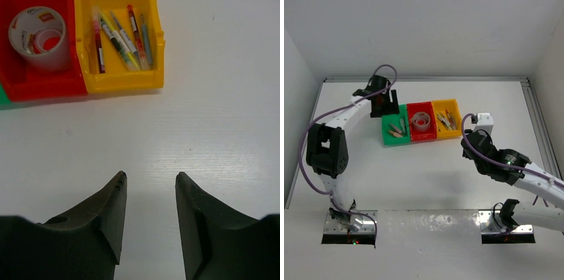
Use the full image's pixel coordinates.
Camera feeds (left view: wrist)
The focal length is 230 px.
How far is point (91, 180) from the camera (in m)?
0.35
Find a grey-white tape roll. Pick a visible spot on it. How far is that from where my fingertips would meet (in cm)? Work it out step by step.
Where the fingertips would meet: at (150, 177), depth ≈ 14.9 cm
Grey-white tape roll: at (23, 26), depth ≈ 34.5 cm
Forward = object depth − fingertip depth = 34.5 − 14.9 = 19.6 cm
Right of the fingertips ≈ -19.7 cm
Down from the fingertips ≈ -19.8 cm
Distance = √(forward² + right² + down²) = √(19.6² + (-19.7)² + (-19.8)²) = 34.1 cm
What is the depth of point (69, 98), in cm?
37.9
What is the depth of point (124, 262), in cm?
33.1
